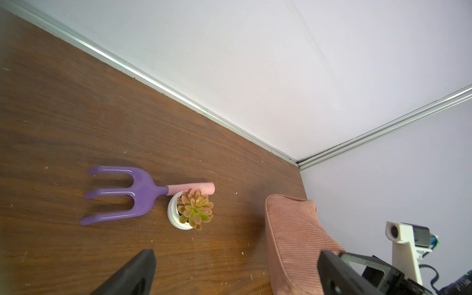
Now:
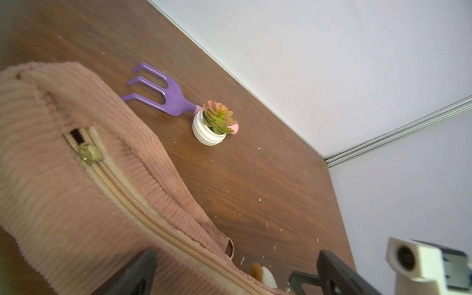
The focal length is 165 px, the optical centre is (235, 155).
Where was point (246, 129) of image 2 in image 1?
[222, 176]
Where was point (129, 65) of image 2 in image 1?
[82, 167]
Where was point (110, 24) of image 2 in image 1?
[45, 117]
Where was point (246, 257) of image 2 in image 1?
out of view
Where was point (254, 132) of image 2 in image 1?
[230, 174]
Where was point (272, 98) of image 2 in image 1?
[244, 126]
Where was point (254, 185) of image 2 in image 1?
[236, 240]
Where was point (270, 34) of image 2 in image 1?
[236, 75]
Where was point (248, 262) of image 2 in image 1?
out of view
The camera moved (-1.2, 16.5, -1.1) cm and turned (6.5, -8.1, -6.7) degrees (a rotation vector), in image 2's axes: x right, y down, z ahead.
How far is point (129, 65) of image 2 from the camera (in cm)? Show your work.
Match in image 1: (82, 167)
Lens distortion: small, but non-square pixels can throw off triangulation
Depth by eye ≈ 28.4 cm
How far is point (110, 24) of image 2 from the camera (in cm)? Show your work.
Match in image 1: (45, 117)
Lens distortion: small, but non-square pixels can throw off triangulation
Depth by eye ≈ 29.2 cm
